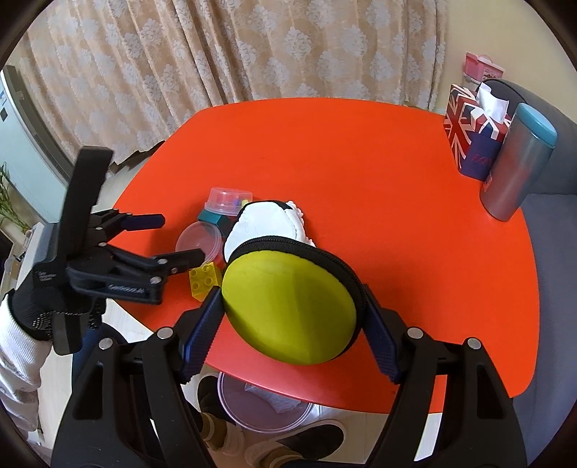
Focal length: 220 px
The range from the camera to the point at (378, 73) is 878 millimeters.
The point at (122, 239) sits 299 millimeters from the camera.
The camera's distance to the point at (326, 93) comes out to 1022 millimeters.
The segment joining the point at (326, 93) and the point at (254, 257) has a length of 1227 millimeters.
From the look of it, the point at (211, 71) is 861 millimeters from the camera.
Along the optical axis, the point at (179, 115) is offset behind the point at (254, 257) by 933 millimeters.
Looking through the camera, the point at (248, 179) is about 314 millimeters away.
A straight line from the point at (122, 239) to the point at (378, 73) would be 1281 millimeters long.
